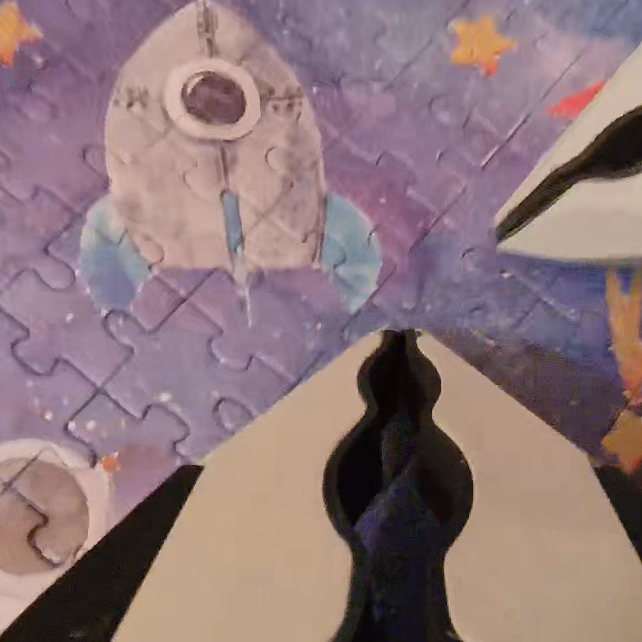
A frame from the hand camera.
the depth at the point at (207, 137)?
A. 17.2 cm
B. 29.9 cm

A.

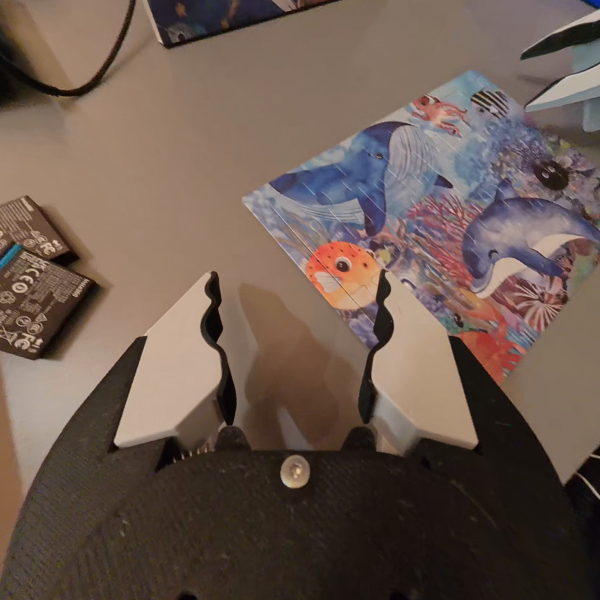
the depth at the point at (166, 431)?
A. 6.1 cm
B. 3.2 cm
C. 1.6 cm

A.

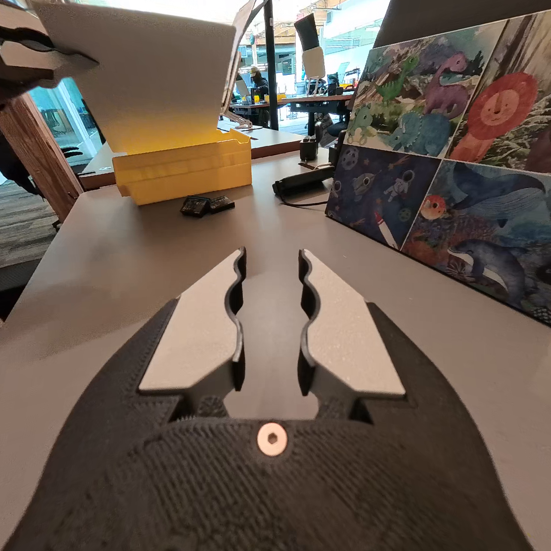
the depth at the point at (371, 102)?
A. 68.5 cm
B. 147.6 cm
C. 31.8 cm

C.

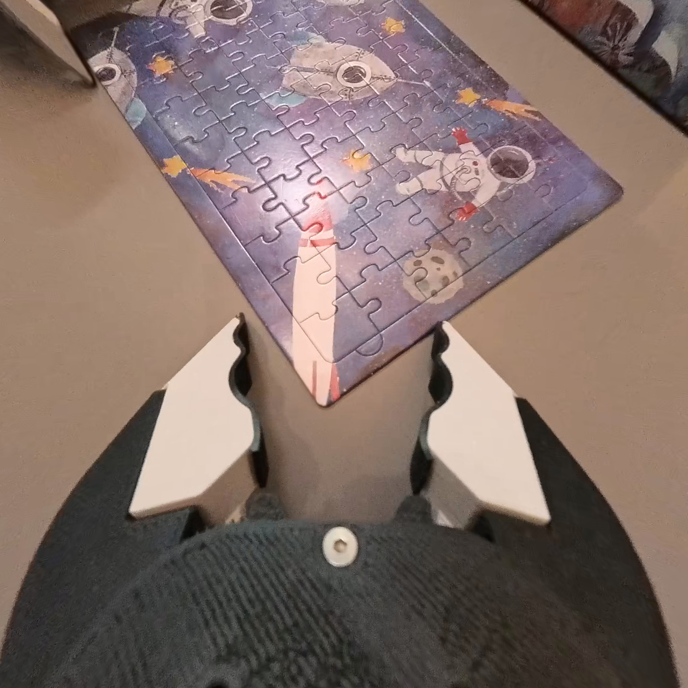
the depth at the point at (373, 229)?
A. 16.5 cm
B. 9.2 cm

A.

